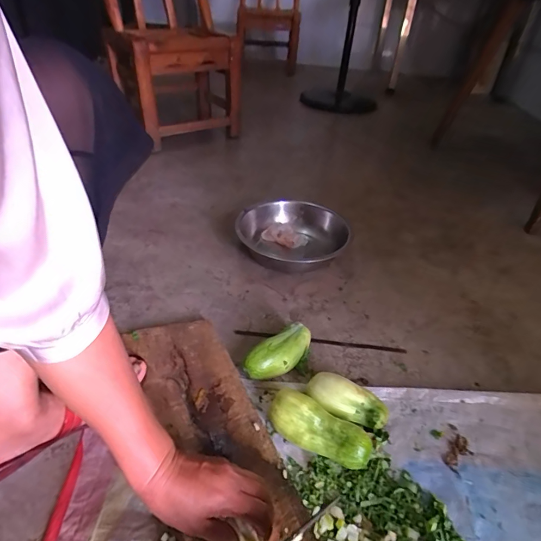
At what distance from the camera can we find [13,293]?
292mm

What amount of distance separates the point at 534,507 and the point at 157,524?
46.9cm

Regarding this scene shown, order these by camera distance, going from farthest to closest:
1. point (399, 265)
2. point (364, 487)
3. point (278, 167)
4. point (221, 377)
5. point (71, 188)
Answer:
point (278, 167) → point (399, 265) → point (221, 377) → point (364, 487) → point (71, 188)

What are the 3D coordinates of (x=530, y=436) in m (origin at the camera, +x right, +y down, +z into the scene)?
(0.386, 0.246, 0.565)

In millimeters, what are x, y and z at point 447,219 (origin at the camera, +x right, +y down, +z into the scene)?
(503, -144, 1080)

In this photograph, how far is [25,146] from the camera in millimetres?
247

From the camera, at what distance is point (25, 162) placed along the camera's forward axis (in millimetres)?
251

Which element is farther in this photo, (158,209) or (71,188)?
(158,209)

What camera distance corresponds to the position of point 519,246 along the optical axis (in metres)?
1.003

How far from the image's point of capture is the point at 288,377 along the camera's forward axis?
2.014 ft

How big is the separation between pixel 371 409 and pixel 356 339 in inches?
6.47

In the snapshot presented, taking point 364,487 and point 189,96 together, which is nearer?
point 364,487

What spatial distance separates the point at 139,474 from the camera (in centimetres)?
36.2

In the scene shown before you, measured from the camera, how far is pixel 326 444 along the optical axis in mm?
495

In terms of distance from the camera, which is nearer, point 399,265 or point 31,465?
point 31,465

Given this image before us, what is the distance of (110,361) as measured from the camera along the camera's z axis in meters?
0.348

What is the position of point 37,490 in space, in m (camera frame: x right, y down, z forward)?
(-0.281, 0.265, 0.460)

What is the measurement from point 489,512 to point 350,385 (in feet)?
0.722

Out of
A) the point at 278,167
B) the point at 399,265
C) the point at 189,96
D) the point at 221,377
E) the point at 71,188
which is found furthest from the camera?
the point at 189,96

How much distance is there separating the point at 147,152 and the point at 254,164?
98.2cm

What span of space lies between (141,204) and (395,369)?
0.711m

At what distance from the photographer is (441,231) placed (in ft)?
3.391

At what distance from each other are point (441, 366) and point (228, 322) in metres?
0.380
